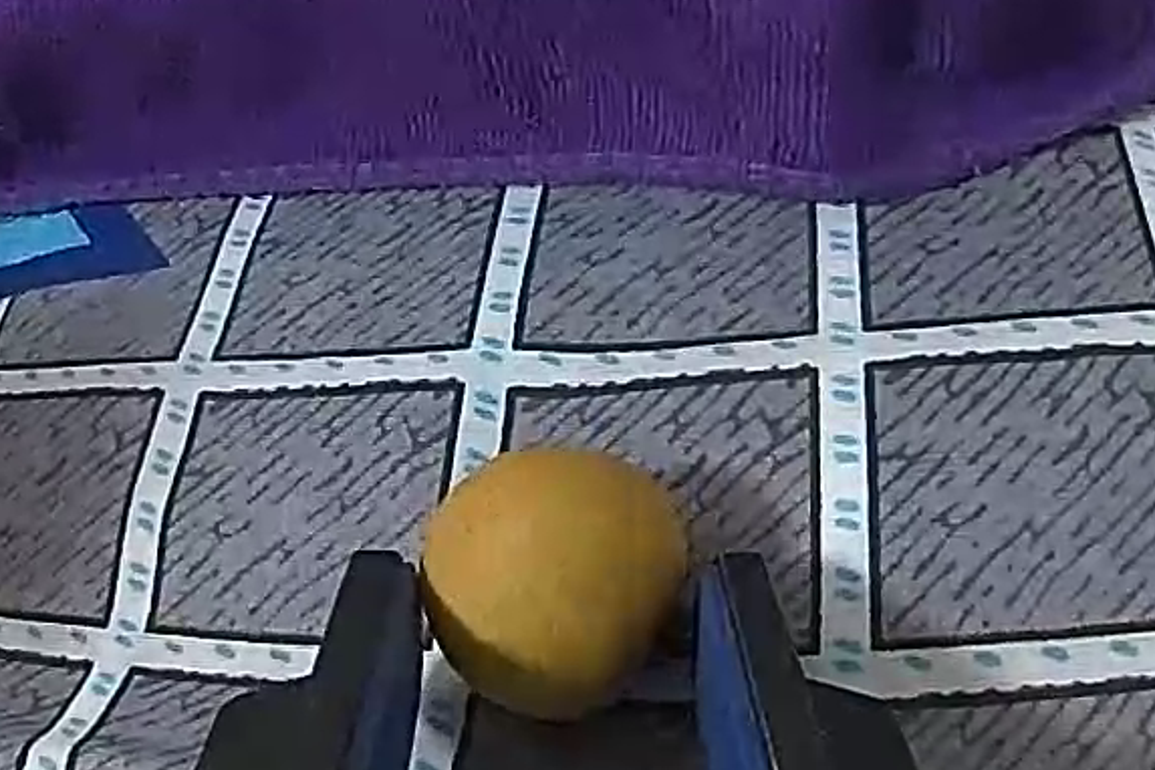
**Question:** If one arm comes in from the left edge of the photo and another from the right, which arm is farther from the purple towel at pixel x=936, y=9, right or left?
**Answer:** left

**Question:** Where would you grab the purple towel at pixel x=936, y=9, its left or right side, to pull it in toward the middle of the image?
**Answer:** left

